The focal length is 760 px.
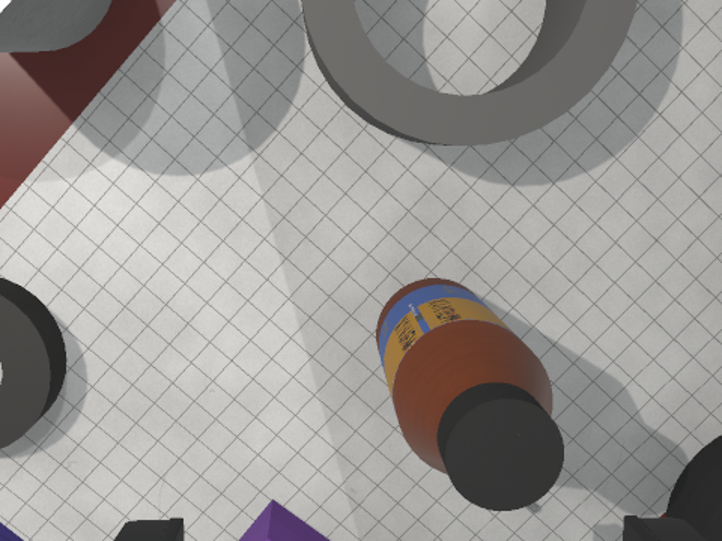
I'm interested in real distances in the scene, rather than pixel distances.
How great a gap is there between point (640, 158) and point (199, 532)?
0.237 metres

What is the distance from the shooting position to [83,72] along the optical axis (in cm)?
28.6

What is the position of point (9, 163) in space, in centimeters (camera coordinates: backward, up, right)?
(-29.0, 4.2, -13.7)

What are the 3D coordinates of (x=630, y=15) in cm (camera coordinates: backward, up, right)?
(-24.7, 8.1, 8.6)

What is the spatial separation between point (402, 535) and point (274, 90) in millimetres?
192

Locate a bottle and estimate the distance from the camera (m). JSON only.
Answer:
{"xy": [470, 394], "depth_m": 0.198}

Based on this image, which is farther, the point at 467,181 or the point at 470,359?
the point at 467,181

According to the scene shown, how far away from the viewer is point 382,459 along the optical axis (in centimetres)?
31.9

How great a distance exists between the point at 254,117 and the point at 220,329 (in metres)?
0.086

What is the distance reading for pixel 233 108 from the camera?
291mm

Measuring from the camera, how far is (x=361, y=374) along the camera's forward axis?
1.024ft

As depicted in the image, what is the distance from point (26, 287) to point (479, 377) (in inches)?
7.49

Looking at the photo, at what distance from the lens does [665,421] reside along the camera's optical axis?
1.059ft

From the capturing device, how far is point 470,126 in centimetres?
25.0

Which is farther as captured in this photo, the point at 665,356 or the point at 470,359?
the point at 665,356

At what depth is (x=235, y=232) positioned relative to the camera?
29.9 cm

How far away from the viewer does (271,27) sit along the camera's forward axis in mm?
287

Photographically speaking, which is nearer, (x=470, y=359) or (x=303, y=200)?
(x=470, y=359)
